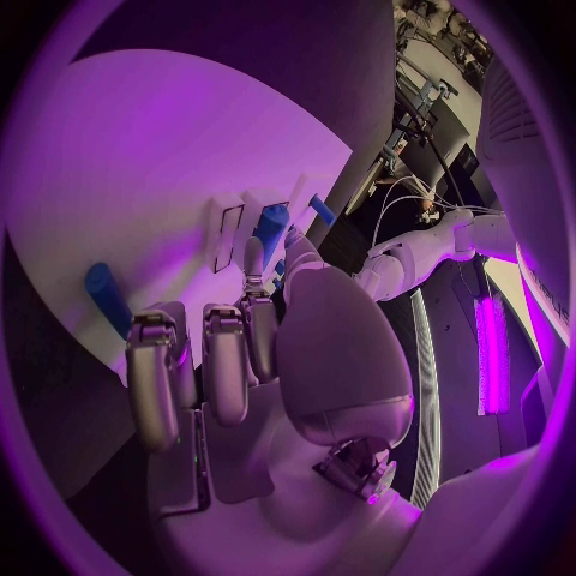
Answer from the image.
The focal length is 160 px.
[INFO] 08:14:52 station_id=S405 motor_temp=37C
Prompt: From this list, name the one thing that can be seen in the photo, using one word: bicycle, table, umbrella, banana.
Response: Table

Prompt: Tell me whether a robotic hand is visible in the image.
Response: Yes, it is.

Prompt: Pick the farther one: point (173, 251) or the block seen at (269, 229).
Response: block seen at (269, 229)

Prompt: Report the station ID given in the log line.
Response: The station ID is S405.

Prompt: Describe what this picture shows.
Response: A robot hand with jointed fingers reaches toward blue cylindrical objects and pale rectangular pieces on a white table, under purple light.

Prompt: Let me know the depth of point (196, 240). Use cm. No need to be exact.
Response: 11

